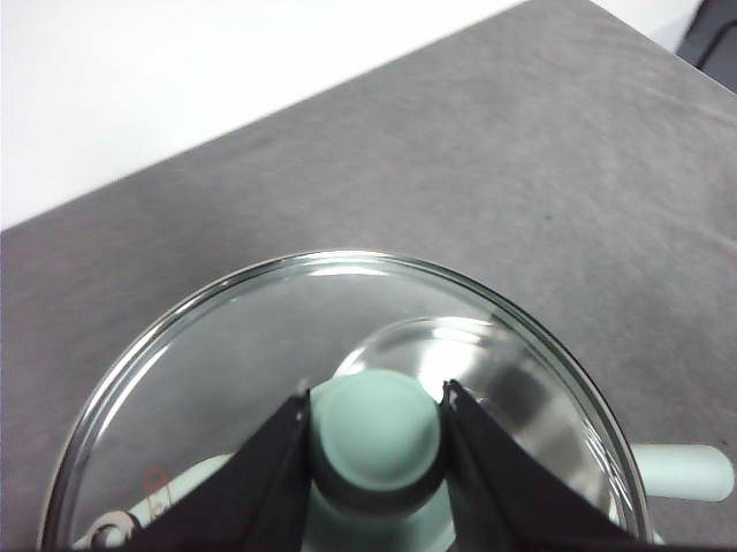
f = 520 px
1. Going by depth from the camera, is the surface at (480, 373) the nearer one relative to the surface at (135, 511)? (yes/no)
No.
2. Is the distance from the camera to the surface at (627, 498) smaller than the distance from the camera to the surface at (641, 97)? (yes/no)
Yes.
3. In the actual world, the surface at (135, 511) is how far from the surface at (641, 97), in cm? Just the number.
72.9
